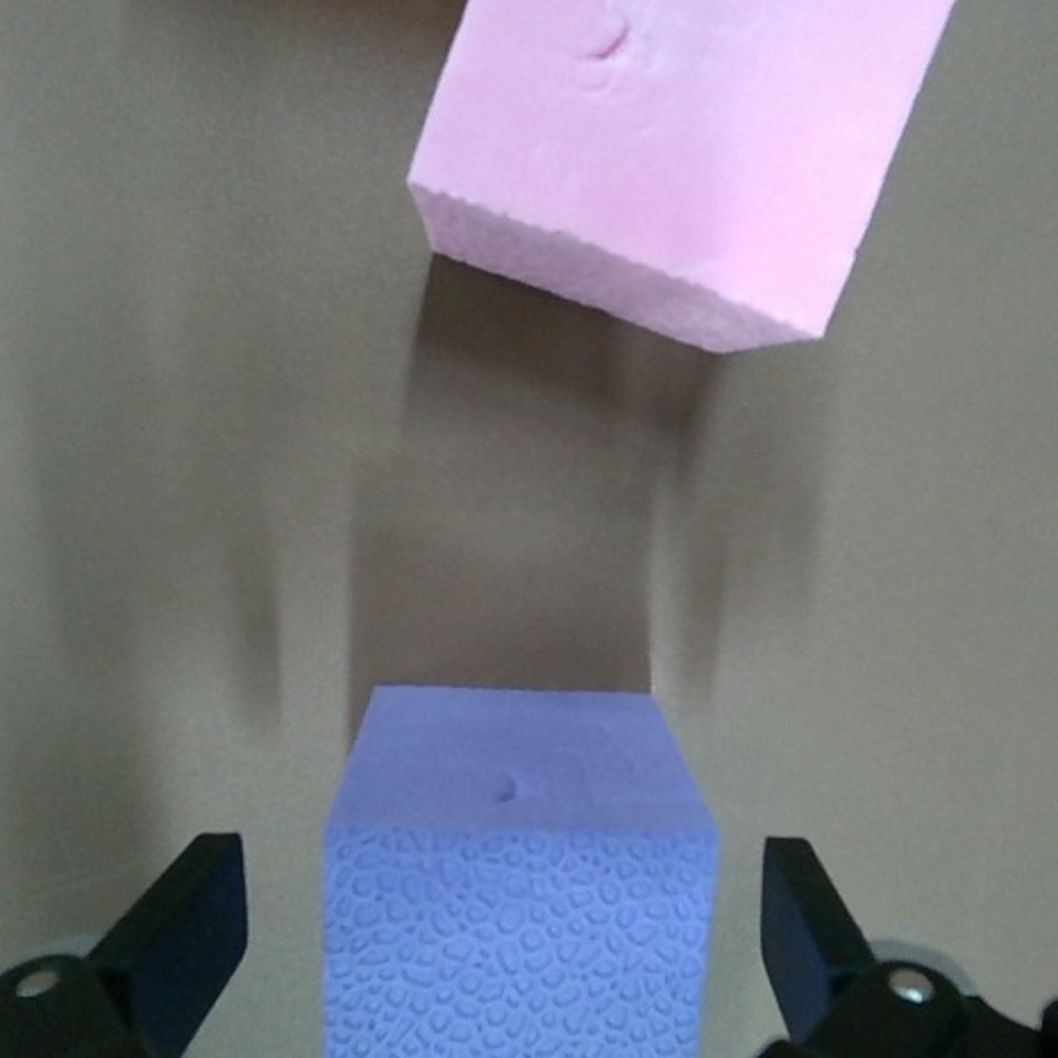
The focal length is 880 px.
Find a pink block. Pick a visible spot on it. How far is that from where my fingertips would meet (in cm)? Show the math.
Where the fingertips would meet: pixel (503, 887), depth ≈ 16.4 cm
Pink block: pixel (670, 164), depth ≈ 11.4 cm
Forward = object depth − fingertip depth = 11.4 − 16.4 = -5.0 cm
Right of the fingertips ≈ 2.5 cm
Down from the fingertips ≈ -11.3 cm
Distance = √(forward² + right² + down²) = √((-5.0)² + 2.5² + (-11.3)²) = 12.6 cm
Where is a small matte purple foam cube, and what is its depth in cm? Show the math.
Location: (523, 838)
Edge pixels: (325, 887), (714, 887)
Span in pixels = 714 − 325 = 389 px
Real span ≈ 5.9 cm
Distance from the camera = focal length × real span ÷ span in pixels = 880 × 5.9 ÷ 389 = 13.3 cm
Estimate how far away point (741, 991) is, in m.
0.209
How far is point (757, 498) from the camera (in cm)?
18.6
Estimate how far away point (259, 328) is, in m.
0.172
